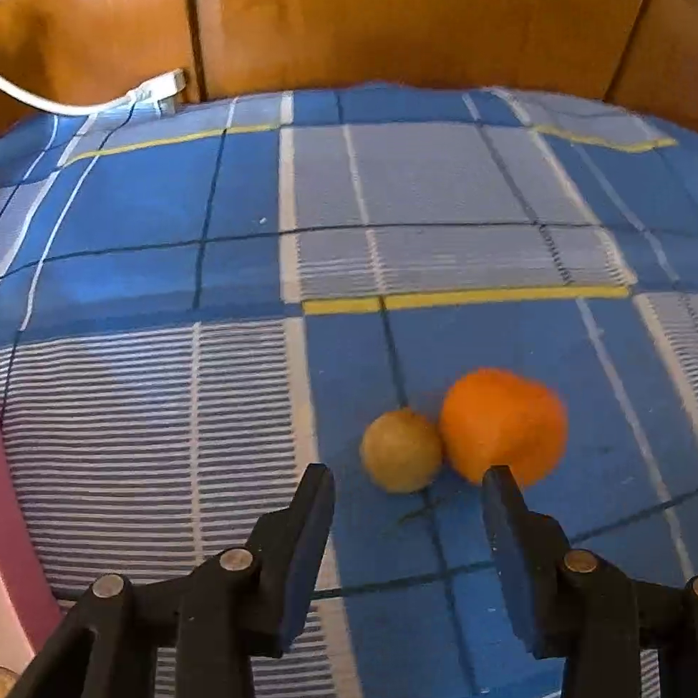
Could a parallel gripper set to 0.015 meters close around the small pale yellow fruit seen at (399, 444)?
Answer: No.
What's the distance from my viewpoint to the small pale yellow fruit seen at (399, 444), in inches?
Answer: 5.1 inches.
